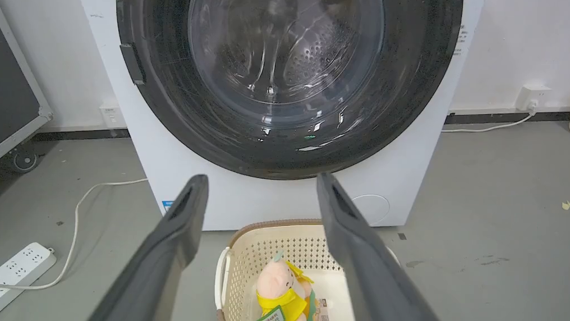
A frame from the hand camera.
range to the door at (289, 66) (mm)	507
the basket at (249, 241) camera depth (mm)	553
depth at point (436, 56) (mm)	405
